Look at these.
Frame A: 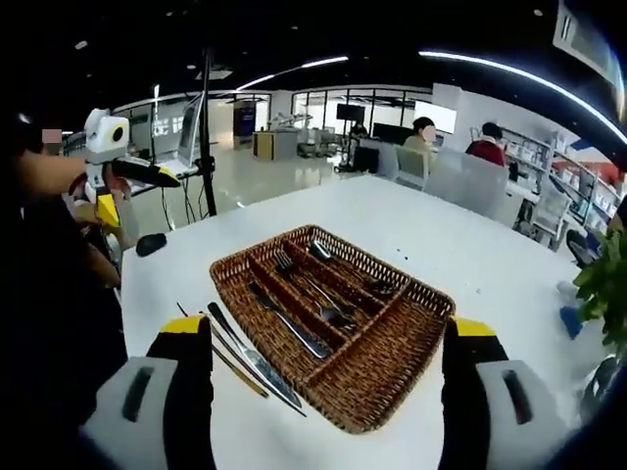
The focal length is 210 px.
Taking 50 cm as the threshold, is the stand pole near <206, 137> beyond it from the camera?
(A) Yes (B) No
A
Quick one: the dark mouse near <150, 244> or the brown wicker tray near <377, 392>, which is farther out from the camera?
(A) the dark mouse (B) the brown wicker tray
A
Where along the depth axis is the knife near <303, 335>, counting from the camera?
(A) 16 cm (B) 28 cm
B
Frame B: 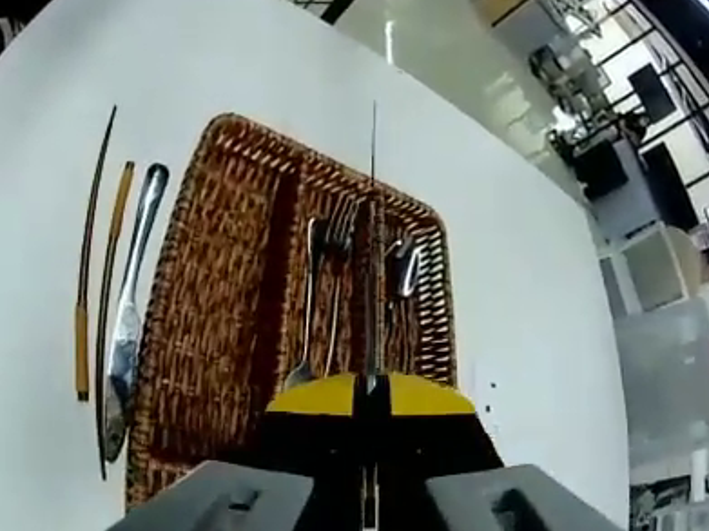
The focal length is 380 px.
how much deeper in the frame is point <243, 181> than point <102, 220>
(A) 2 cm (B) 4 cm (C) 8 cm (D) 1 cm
C
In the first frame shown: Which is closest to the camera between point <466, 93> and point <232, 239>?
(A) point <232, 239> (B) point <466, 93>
A
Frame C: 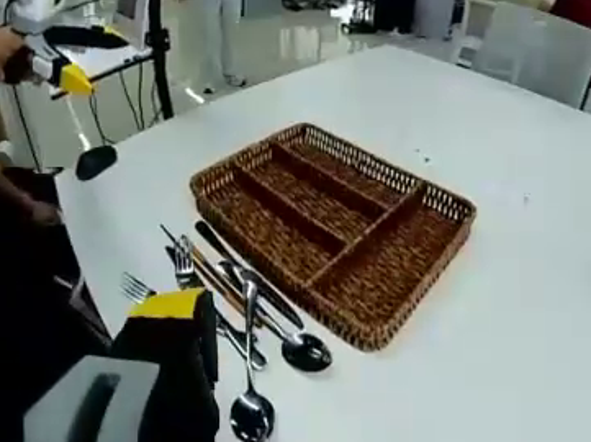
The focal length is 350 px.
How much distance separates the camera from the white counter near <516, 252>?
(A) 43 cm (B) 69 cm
A
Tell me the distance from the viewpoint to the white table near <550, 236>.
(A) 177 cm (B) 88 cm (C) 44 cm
C
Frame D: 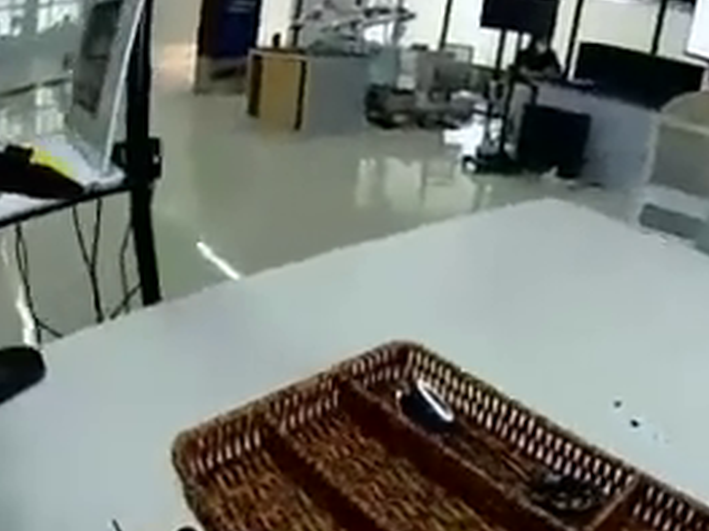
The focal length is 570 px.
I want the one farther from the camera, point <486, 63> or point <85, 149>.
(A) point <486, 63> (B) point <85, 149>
A
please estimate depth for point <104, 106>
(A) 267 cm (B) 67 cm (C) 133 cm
B
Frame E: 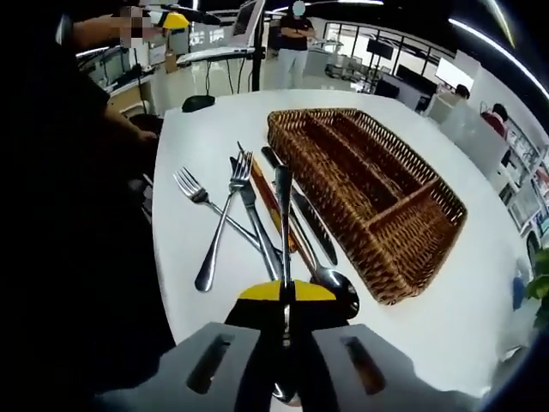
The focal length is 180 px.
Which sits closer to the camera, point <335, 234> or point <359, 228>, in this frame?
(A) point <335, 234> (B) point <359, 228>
B
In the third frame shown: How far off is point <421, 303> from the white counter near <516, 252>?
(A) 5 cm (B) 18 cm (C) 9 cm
B
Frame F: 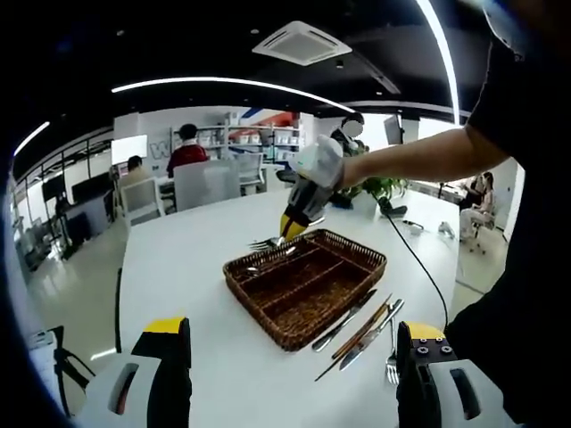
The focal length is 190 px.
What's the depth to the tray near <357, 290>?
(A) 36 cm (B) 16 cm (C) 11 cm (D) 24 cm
A
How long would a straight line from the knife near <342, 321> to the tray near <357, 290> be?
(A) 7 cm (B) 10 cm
A
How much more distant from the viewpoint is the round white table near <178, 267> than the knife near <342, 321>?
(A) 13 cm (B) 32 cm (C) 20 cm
A
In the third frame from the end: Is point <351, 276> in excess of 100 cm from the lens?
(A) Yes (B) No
B
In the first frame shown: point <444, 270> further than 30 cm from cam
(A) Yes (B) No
A
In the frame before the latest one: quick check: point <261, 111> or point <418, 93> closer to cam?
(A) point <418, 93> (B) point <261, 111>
B
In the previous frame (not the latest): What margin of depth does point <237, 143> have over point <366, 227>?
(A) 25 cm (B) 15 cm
B
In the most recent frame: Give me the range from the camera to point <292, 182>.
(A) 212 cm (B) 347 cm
A
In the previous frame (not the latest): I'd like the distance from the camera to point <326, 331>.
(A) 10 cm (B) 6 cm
B
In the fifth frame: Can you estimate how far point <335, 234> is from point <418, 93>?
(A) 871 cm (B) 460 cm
B
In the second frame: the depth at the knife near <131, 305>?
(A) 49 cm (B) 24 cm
B
